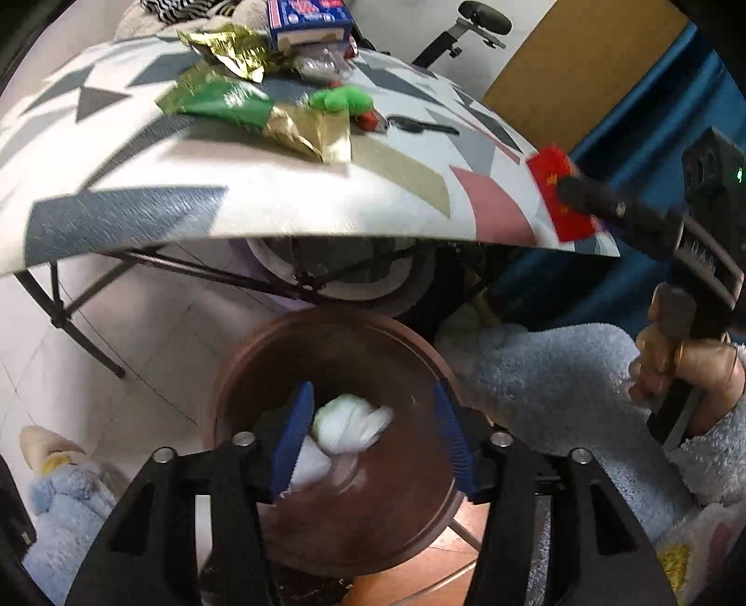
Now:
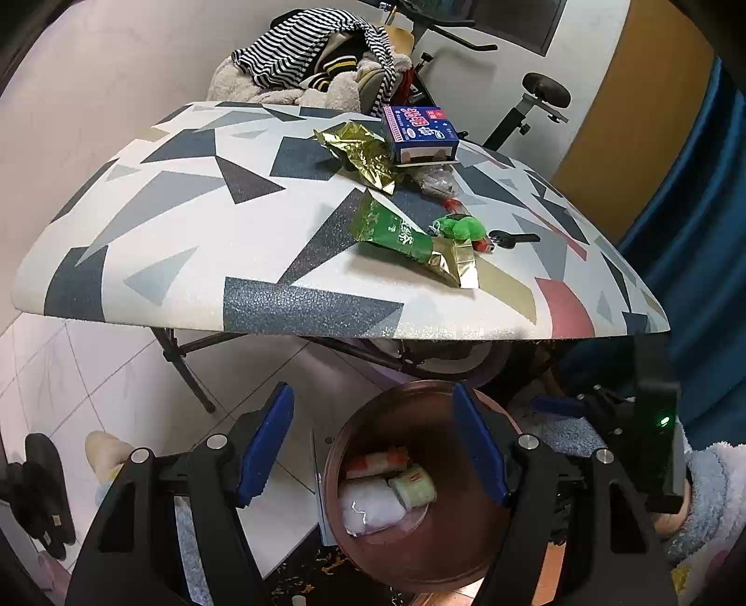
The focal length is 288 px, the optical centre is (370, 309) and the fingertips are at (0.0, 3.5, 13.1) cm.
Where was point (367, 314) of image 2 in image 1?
[174, 207]
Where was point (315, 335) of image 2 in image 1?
[115, 250]
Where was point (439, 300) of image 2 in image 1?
[287, 179]
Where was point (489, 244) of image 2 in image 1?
[382, 122]
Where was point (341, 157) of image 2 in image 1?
[203, 52]
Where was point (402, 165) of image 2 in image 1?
[280, 54]
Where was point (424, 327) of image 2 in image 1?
[258, 215]
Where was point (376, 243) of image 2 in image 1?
[194, 112]
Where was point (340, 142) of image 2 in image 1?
[206, 37]
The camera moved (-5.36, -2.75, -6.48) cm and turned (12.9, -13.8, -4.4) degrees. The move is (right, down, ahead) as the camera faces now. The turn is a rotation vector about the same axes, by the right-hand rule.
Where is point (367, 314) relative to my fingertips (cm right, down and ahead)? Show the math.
In image 1: (174, 207)
Lens distortion: too large to triangulate
Depth ≈ 18.5 cm
Right of the camera = (x - centre x) · depth / focal length = (367 - 370) · 18.5 / 288 = -0.2 cm
Down from the camera = (y - centre y) · depth / focal length = (314 - 309) · 18.5 / 288 = 0.3 cm
From the fingertips = (right, down, depth) - fingertips = (-0.2, 0.3, 18.5) - (0.0, 3.5, 13.1) = (-0.2, -3.2, 5.4) cm
Between the fingers? no
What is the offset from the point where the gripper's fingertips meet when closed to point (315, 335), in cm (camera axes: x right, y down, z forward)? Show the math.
In image 1: (115, 250)
Lens distortion: too large to triangulate
Depth ≈ 17.4 cm
Right of the camera = (x - centre x) · depth / focal length = (315 - 370) · 17.4 / 288 = -3.3 cm
Down from the camera = (y - centre y) · depth / focal length = (335 - 309) · 17.4 / 288 = 1.6 cm
From the fingertips = (right, down, depth) - fingertips = (-3.3, 1.6, 17.4) - (0.0, 3.5, 13.1) = (-3.3, -1.9, 4.3) cm
Between the fingers? no
